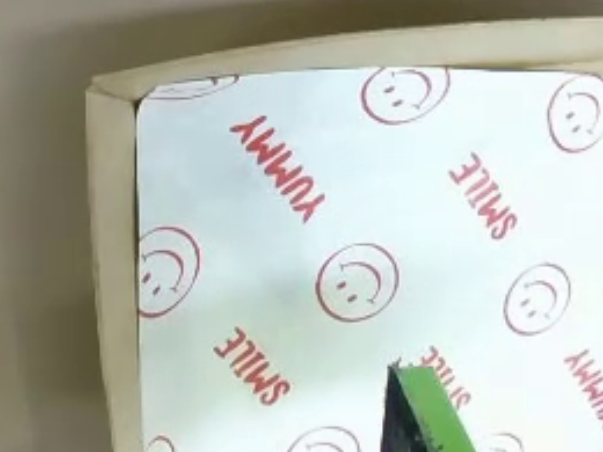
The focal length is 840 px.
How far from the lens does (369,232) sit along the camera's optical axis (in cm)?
17.5

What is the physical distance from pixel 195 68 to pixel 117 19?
0.060 ft

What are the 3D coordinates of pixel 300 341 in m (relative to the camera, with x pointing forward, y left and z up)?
(0.180, 0.000, -0.025)

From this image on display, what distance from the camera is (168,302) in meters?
0.168

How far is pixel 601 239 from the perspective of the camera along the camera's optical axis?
0.621 ft

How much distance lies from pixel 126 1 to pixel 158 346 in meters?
0.070

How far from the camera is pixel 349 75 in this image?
158 mm

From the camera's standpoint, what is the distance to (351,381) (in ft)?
0.609

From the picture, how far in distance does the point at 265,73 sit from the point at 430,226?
0.167 ft

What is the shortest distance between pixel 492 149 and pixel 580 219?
0.098 ft

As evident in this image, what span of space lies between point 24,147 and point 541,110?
0.107 meters

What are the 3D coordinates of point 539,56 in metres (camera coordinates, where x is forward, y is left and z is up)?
(0.167, -0.050, 0.034)

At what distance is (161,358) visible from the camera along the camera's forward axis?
17.2cm

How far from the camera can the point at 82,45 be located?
14.9cm

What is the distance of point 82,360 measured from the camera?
0.555 ft

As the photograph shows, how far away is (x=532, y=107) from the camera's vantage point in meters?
0.174

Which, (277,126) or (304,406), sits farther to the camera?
(304,406)

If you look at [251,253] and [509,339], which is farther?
[509,339]

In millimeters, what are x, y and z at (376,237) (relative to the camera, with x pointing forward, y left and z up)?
(176, -16, -3)

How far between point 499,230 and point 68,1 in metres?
0.103

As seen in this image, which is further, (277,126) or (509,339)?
(509,339)
